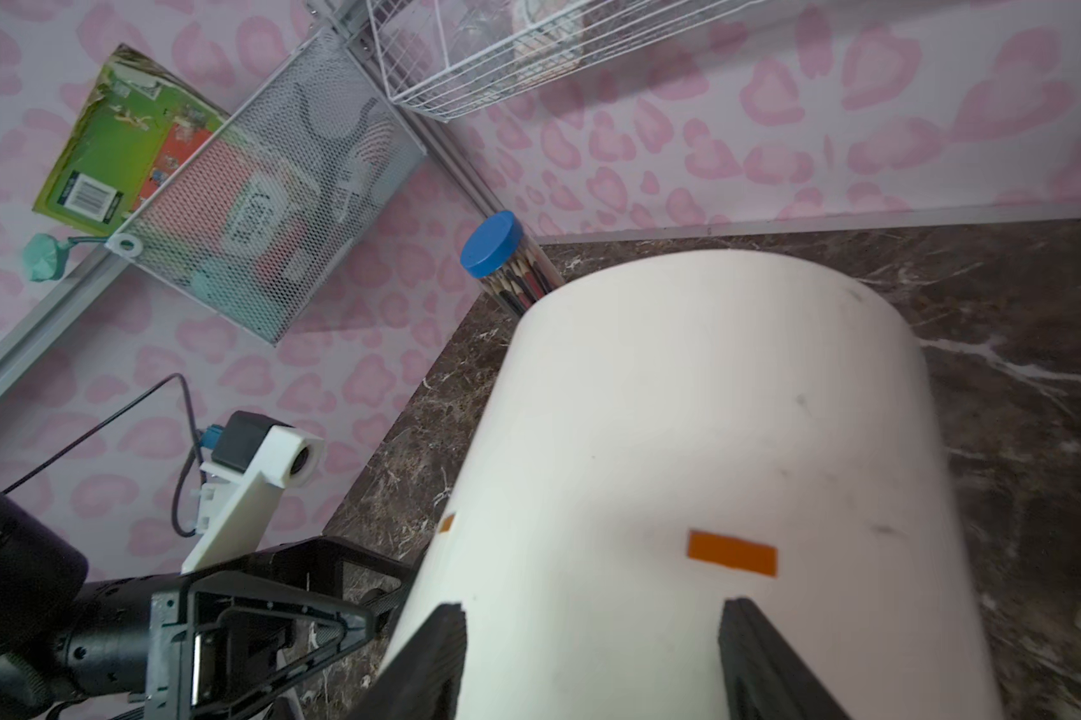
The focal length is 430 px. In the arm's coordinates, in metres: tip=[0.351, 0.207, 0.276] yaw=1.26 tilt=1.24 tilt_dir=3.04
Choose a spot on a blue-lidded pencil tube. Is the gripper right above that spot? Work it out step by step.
Blue-lidded pencil tube: at (510, 266)
Where the gripper would land: (627, 644)
Offset right in the picture ≈ -0.133 m
Offset up in the picture ≈ 0.316 m
Picture right, in the arm's axes = (cos(yaw), sin(yaw)) = (cos(1.26), sin(1.26)) = (0.306, 0.952)
Picture up, in the arm's axes = (-sin(yaw), cos(yaw)) = (-0.952, 0.306)
Move = offset right × picture right + offset up × picture up = -0.133 × (0.306, 0.952) + 0.316 × (-0.952, 0.306) = (-0.342, -0.030) m
Goal = tip + move = (0.351, 0.207) + (-0.342, -0.030) = (0.009, 0.177) m
Length of the move = √((-0.342)² + (-0.030)²) = 0.343 m
Lined up (within 0.02 m)? 0.343 ≥ 0.02, so no
